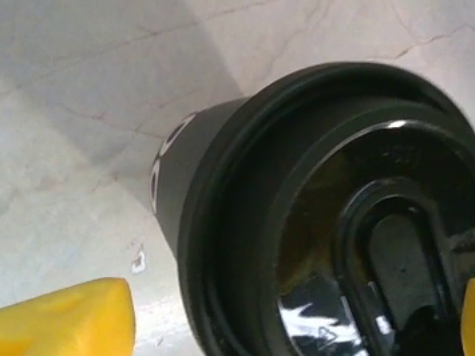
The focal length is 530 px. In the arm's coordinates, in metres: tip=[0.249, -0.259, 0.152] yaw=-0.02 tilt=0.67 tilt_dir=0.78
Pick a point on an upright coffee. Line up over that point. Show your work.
Upright coffee: pixel (328, 241)
Going straight down, the gripper lands at: (273, 290)
Gap right in the image ≈ 0.014 m
Gap up in the image ≈ 0.008 m
Image right, in the arm's axes = (cos(yaw), sin(yaw)) = (cos(-0.02), sin(-0.02)) = (1.000, -0.020)
Image up, in the arm's axes = (-sin(yaw), cos(yaw)) = (0.020, 1.000)
Move = gap right · image right + gap up · image up = 0.014 · (1.000, -0.020) + 0.008 · (0.020, 1.000) = (0.014, 0.008) m
Goal = tip + move = (0.249, -0.259) + (0.014, 0.008) = (0.263, -0.251) m
Length of the move = √(0.014² + 0.008²) = 0.016 m
Already lined up (within 0.02 m)? 0.016 < 0.02, so yes
